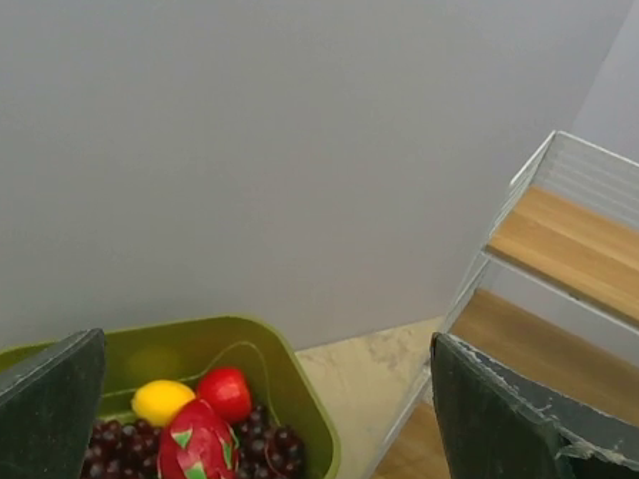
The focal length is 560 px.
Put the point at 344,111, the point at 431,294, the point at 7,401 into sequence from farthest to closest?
the point at 431,294, the point at 344,111, the point at 7,401

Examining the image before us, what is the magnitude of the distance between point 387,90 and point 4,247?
48.5 centimetres

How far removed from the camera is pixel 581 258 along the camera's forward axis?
552 millimetres

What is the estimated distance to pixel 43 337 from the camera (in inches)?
26.61

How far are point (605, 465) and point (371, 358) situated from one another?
91.9cm

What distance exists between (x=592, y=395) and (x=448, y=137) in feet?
1.281

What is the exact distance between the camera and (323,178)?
29.38 inches

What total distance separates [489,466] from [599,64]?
0.936 metres

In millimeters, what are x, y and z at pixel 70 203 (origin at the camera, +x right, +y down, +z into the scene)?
(-270, -39, 591)

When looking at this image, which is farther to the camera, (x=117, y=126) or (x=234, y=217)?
(x=234, y=217)

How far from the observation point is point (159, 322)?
0.702m

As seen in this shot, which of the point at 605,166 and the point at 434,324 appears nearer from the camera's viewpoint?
the point at 605,166

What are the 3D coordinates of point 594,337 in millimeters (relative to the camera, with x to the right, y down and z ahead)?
(449, 160, 922)

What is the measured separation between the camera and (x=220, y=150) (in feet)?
2.114

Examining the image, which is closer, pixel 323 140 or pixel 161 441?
pixel 161 441

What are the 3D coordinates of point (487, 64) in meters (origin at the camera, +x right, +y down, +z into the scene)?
(0.228, -0.238, 0.770)

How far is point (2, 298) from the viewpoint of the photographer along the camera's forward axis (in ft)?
2.025

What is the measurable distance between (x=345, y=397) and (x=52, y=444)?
2.645 feet

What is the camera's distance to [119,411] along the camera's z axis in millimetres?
725

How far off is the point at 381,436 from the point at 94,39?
0.657m

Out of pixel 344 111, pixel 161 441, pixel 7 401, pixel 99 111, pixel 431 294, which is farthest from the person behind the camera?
pixel 431 294

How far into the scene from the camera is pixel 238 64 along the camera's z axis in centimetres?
59.4

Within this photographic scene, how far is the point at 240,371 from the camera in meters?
0.759
